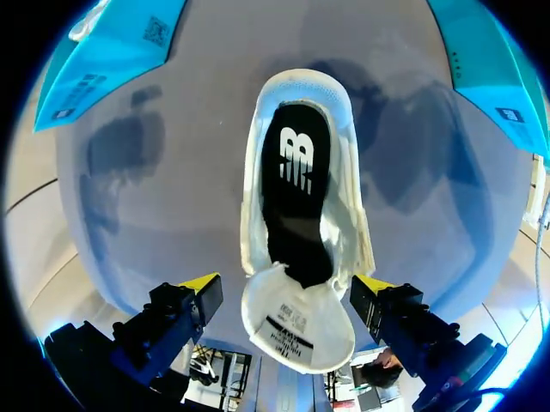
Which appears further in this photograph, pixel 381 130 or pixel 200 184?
pixel 200 184

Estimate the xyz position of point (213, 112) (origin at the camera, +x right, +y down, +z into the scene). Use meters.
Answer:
(-0.083, -0.111, 0.169)

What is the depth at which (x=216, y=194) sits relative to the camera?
0.680 ft

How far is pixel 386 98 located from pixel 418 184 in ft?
0.387

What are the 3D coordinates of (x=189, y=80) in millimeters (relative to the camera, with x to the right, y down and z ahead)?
(-117, -157, 151)

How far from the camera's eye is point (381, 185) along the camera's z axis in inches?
7.78

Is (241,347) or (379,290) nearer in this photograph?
(379,290)

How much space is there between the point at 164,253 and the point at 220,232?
128 mm

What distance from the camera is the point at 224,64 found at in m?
0.146

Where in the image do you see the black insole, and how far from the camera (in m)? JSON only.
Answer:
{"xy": [295, 206], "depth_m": 0.170}

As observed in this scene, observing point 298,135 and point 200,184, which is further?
point 200,184

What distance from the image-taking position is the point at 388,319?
2.29 inches

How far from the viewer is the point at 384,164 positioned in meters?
0.187

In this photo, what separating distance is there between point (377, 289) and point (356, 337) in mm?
385

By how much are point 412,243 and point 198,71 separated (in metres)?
0.378

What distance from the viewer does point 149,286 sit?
29.1 centimetres

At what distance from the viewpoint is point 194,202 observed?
21.2 cm

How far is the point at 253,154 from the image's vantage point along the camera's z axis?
11.0 centimetres
